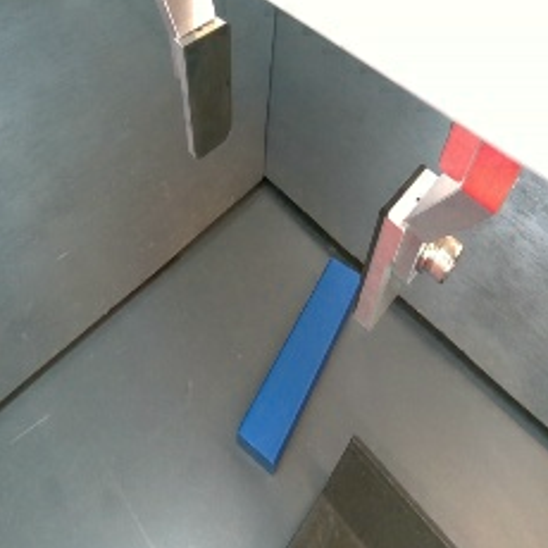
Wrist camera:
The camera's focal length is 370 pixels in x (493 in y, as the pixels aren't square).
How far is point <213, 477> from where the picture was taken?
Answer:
11 in
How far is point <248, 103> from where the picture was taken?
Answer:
16 in
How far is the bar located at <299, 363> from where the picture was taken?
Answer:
12 in
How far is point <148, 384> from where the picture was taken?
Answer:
12 in
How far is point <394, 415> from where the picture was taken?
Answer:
12 in
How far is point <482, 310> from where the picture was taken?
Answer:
12 in
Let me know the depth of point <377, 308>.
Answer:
5 in
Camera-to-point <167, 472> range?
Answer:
11 in
